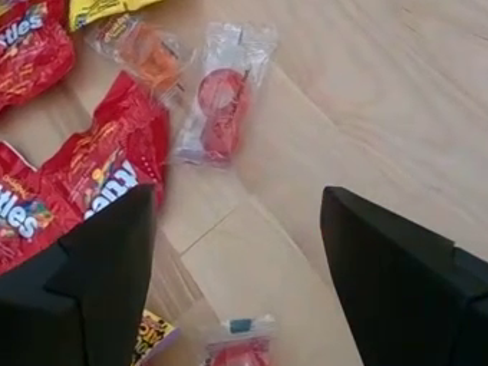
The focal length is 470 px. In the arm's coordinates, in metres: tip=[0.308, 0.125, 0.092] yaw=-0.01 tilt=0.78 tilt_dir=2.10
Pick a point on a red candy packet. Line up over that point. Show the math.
Red candy packet: pixel (12, 216)
Going straight down, the gripper lands at: (328, 224)
Gap right in the picture ≈ -0.163 m
Gap up in the picture ≈ 0.007 m
Picture right, in the arm's axes = (cos(yaw), sin(yaw)) = (cos(-0.01), sin(-0.01)) = (1.000, -0.010)
Picture up, in the arm's axes = (-sin(yaw), cos(yaw)) = (0.010, 1.000)
Move = gap right × picture right + gap up × picture up = -0.163 × (1.000, -0.010) + 0.007 × (0.010, 1.000) = (-0.163, 0.009) m
New position = tip + move = (0.308, 0.125) + (-0.163, 0.009) = (0.145, 0.134) m
Distance to move = √((-0.163)² + 0.009²) = 0.163 m
Lined up before the move (within 0.02 m)? 0.163 ≥ 0.02, so no
